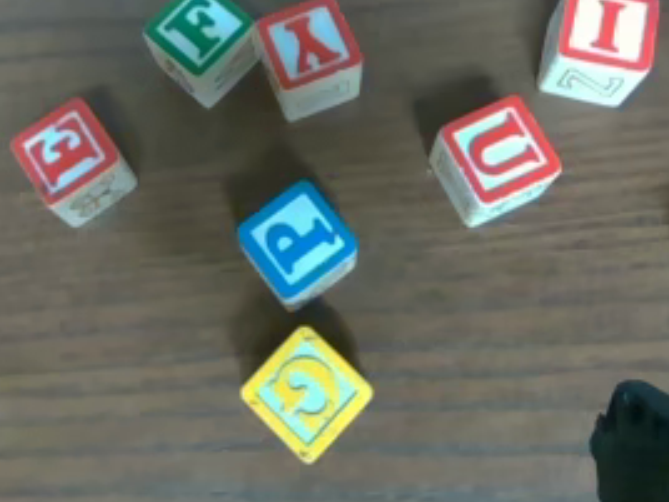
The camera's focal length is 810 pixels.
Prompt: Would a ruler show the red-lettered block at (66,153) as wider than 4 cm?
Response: no

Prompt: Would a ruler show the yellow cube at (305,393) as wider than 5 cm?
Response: no

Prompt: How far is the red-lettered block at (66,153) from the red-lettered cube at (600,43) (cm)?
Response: 18.5 cm

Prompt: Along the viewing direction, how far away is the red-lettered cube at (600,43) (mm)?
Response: 273 mm

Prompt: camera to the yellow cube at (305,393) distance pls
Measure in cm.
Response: 24.7 cm

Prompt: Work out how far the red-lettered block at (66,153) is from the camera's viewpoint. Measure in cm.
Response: 28.1 cm

